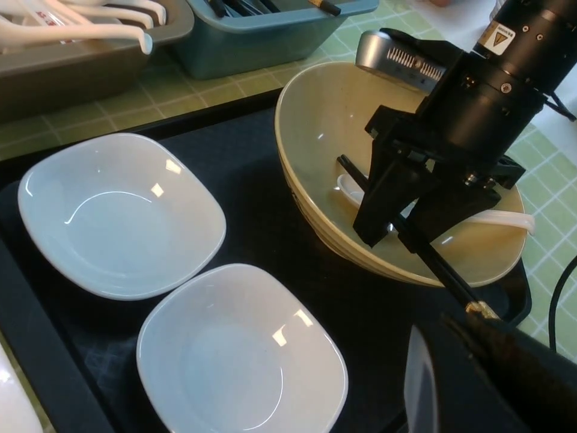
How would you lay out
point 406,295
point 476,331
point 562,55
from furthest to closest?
1. point 406,295
2. point 562,55
3. point 476,331

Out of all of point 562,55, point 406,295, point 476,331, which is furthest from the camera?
point 406,295

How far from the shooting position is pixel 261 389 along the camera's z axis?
13.84 inches

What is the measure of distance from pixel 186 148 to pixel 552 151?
488 mm

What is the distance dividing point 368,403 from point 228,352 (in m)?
0.108

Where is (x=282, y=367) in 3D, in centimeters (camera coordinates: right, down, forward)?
(-0.4, 10.2, 36.5)

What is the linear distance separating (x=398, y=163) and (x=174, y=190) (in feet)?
0.534

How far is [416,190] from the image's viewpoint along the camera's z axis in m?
0.372

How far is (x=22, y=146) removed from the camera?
1.296 ft

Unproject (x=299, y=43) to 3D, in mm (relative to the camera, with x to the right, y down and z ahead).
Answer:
(11, -173, 548)

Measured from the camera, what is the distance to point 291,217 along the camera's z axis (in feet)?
1.508

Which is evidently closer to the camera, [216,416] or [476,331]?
[476,331]

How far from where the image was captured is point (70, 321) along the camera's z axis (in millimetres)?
332

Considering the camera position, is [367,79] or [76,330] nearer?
[76,330]

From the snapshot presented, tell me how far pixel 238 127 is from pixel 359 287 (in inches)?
7.17

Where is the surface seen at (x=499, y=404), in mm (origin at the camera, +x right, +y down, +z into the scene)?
(32, 28, 84)

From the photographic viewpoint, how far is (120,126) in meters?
0.446

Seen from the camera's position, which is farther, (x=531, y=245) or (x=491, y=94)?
(x=531, y=245)

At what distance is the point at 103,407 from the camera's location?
0.960 feet

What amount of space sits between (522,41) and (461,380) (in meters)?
0.287

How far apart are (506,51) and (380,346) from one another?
0.222m

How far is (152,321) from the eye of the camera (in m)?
0.323

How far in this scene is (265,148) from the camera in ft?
1.633
